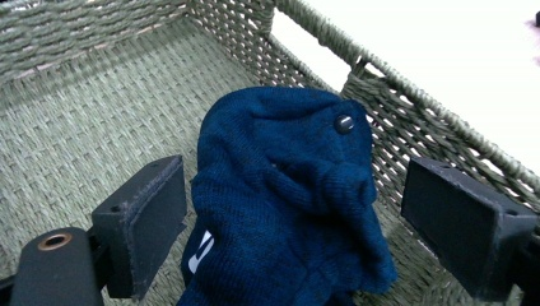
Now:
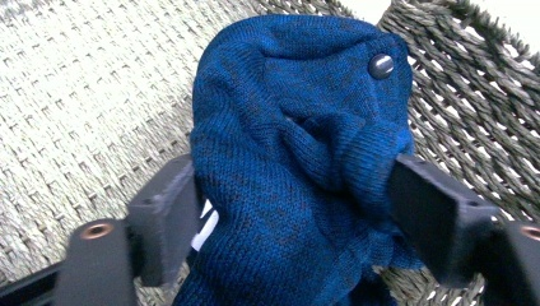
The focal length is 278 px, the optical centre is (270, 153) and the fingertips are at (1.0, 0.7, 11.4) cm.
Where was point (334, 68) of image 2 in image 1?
[308, 126]
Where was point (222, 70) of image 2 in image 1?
[219, 129]
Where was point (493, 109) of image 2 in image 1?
[432, 155]
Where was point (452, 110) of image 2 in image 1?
[407, 157]
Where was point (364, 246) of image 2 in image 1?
[334, 269]
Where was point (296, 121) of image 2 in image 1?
[280, 167]
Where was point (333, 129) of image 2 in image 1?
[310, 172]
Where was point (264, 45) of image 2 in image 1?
[253, 109]
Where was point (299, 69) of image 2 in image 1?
[281, 127]
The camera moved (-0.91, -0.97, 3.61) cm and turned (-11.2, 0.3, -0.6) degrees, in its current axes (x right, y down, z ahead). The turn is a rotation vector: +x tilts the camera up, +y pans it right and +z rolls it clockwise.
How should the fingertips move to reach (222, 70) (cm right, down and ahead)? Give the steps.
Match in image 1: (219, 129)
Lens distortion: small
Without the rotation = (219, 129) rotated by (11.2, -0.3, 0.6) degrees = (216, 72)
Shift in x = 216 - 222 = -6 px, too small to triangulate
Depth: about 12.2 cm
Right of the camera = (x - centre x) * depth / focal length = (222 - 270) * 12.2 / 278 = -2.1 cm
Down from the camera = (y - centre y) * depth / focal length = (70 - 153) * 12.2 / 278 = -3.6 cm
From the fingertips = (right, down, depth) - fingertips = (-2.1, -3.6, 12.2) - (1.0, 0.7, 11.4) = (-3.1, -4.3, 0.8) cm
Would the fingertips close on that exact spot? no
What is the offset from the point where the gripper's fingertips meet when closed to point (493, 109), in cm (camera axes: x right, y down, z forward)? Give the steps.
Match in image 1: (432, 155)
Lens distortion: small
Without the rotation = (432, 155) rotated by (11.2, -0.3, 0.6) degrees = (433, 102)
Shift in x = 433 - 493 = -60 px
Pixels from centre = 433 - 270 = 163 px
Depth = (focal length * move right - pixels from centre * move ahead) / shift = (278 * (-0.91) - 163 * 3.61) / (-60) = (-252.98 - 588.43) / (-60) = -841.41 / (-60) = 14.0 cm
Right of the camera: about 11.4 cm
Down from the camera: about -2.3 cm
From the fingertips = (right, down, depth) - fingertips = (11.4, -2.3, 14.0) - (1.0, 0.7, 11.4) = (10.4, -3.0, 2.6) cm
Would the fingertips close on that exact spot? no
